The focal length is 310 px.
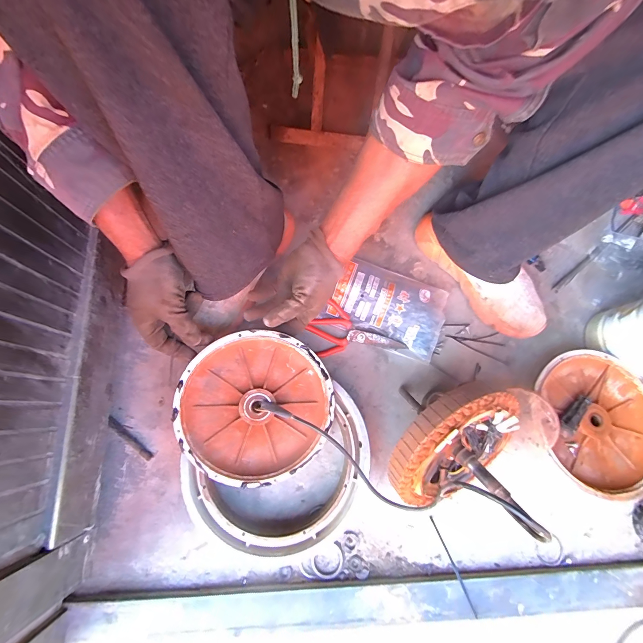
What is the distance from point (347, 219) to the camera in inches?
15.25

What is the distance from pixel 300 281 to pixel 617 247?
0.621 m

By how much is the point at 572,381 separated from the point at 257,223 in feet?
1.819

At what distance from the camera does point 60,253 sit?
38.6 centimetres

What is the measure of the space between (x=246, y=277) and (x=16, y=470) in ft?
1.046

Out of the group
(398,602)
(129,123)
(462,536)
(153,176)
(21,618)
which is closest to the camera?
(129,123)

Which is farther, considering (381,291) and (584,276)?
(584,276)

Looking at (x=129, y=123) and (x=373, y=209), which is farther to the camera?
(x=373, y=209)

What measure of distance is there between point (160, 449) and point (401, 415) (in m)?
0.378

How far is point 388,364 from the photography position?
1.731 ft

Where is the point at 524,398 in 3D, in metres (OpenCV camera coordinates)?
(0.316, 0.120, 0.478)

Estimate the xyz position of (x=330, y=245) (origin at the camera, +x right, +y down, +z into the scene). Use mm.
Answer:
(12, -98, 401)

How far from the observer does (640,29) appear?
232mm

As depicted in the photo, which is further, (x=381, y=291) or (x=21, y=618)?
(x=381, y=291)

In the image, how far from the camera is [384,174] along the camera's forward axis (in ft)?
1.161

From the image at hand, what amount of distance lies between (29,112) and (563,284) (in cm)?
76.8

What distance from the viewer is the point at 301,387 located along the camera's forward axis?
46.4 cm

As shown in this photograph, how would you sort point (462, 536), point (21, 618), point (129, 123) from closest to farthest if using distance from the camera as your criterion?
1. point (129, 123)
2. point (21, 618)
3. point (462, 536)

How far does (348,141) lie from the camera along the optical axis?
0.633m

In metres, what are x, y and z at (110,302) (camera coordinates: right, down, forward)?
(-0.321, -0.029, 0.468)

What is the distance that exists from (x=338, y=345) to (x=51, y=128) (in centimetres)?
42.2

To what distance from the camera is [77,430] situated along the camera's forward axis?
38.5 cm

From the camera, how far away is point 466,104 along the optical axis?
11.53 inches
